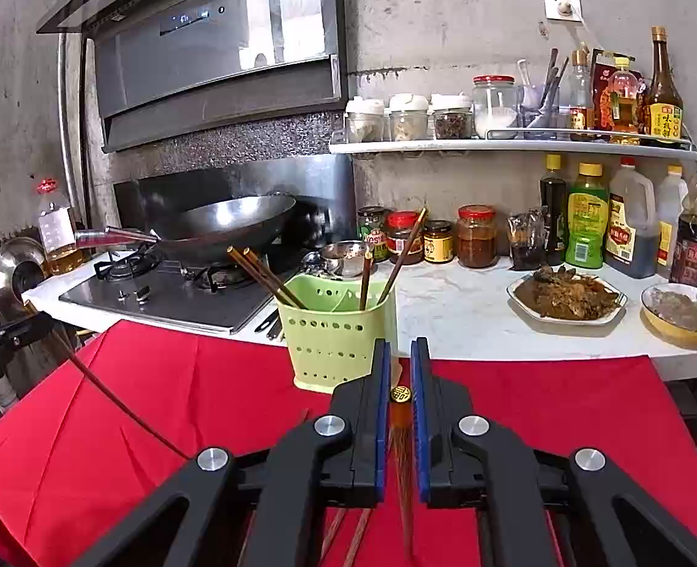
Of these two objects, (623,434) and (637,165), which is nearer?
(623,434)

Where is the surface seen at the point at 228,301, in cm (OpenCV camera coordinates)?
(-25.1, 4.0, 76.4)

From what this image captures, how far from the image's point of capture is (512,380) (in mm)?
457

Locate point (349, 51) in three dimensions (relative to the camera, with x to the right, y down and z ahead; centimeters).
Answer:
(-1.3, -54.6, 77.6)

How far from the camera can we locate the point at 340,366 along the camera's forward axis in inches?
18.40

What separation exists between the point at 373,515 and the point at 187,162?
1065 mm

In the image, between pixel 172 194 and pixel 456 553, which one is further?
pixel 172 194

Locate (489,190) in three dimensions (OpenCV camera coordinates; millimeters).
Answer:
(325, -216, 817)

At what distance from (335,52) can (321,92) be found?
0.10 m

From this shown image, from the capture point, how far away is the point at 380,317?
1.401 ft

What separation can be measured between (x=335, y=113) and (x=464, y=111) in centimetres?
32.4

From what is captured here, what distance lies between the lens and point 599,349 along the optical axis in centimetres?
47.7

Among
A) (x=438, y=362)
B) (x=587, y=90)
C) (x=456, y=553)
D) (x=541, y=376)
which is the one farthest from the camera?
(x=587, y=90)

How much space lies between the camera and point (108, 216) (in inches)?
49.51

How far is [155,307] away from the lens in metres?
0.77

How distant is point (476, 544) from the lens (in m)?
0.26

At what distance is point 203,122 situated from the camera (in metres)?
0.92

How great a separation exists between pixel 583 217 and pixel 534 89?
30.2 cm

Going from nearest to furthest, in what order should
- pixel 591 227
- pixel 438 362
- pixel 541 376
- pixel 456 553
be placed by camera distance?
pixel 456 553
pixel 541 376
pixel 438 362
pixel 591 227

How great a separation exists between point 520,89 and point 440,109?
0.17m

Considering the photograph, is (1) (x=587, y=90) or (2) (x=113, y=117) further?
(2) (x=113, y=117)

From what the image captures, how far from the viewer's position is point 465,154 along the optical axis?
799 mm

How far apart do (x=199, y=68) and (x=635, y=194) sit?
3.699 feet
